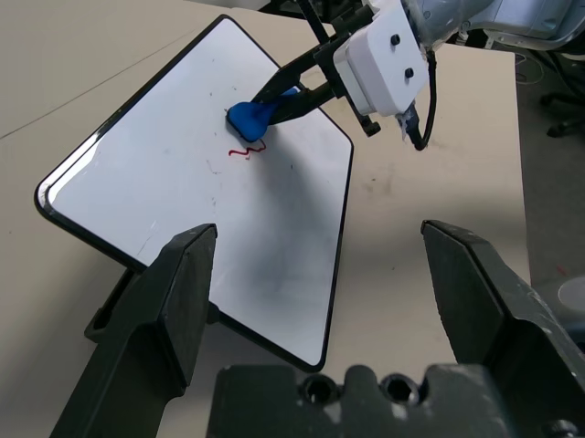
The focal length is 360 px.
Q: How far into the scene is the scribble located at (x=246, y=151), counting from the camera?
(A) 56mm (B) 167mm (C) 97mm (D) 288mm
A: (D)
Q: So how far away from us is the eraser located at (x=249, y=118) in this picture?
(A) 290mm (B) 158mm
A: (A)
Q: Estimate the camera's range to the surface at (x=252, y=61).
(A) 353mm (B) 535mm
A: (A)
Q: Would the surface at (x=23, y=269) be more than 530mm from the camera in this shot?
(A) Yes (B) No
A: (B)
Q: Is the surface at (x=430, y=321) or is the surface at (x=70, y=371) the farther one from the camera?
(A) the surface at (x=430, y=321) (B) the surface at (x=70, y=371)
A: (A)
